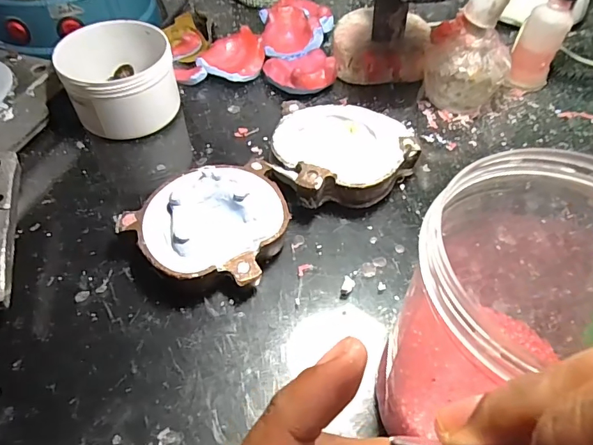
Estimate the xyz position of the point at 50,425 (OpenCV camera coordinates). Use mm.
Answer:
(-137, 113, 250)

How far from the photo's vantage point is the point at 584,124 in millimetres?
420

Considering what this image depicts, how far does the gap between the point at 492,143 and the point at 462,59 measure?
79 millimetres

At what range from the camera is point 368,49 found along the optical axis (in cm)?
41.6

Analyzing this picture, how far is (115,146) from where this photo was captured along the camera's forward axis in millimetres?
382

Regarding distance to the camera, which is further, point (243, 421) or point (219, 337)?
point (219, 337)

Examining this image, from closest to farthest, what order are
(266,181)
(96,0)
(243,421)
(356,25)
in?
(243,421), (266,181), (96,0), (356,25)

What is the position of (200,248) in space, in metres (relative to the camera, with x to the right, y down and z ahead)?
(-0.063, 0.017, 0.294)

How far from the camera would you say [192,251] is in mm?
292

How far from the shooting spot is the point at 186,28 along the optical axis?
46.1cm

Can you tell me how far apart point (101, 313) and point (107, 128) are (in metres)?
0.17

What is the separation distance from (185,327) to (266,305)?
5.3cm

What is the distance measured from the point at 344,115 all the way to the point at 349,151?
4.6 cm

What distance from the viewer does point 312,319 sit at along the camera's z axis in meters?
0.29

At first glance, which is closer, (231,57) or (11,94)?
(11,94)

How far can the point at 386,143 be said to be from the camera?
1.149 feet

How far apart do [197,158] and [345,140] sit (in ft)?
0.41

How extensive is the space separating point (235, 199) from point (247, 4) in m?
0.33

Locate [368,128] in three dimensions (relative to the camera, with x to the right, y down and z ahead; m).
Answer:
(0.058, -0.076, 0.365)

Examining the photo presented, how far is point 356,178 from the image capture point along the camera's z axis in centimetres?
32.4

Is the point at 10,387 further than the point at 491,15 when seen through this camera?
No

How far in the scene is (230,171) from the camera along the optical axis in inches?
12.90

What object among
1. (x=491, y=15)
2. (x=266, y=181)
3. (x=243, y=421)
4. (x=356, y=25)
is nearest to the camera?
(x=243, y=421)
